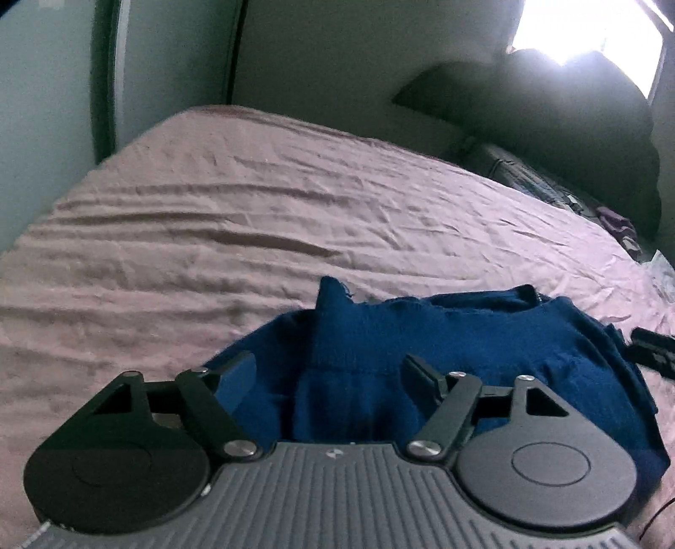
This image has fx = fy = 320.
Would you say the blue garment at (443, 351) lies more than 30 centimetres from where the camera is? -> no
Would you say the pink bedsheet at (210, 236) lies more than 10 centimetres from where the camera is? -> yes
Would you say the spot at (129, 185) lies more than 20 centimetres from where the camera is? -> yes
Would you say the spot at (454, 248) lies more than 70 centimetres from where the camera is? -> no
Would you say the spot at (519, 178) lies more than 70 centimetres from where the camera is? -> yes
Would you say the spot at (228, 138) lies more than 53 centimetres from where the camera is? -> no
